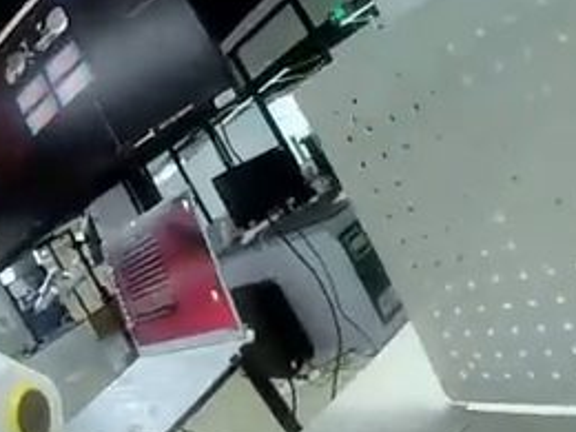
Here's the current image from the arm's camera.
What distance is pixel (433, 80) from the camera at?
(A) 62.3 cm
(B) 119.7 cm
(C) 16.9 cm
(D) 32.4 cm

D

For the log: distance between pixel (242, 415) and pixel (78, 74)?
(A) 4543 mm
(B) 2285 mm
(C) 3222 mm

B

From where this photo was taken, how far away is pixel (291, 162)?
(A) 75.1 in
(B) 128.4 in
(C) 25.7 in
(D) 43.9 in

B

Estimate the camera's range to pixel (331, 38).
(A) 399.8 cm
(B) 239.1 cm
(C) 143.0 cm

A

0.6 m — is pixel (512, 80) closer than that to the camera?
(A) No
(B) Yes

B

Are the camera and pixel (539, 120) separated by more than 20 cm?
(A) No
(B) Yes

B

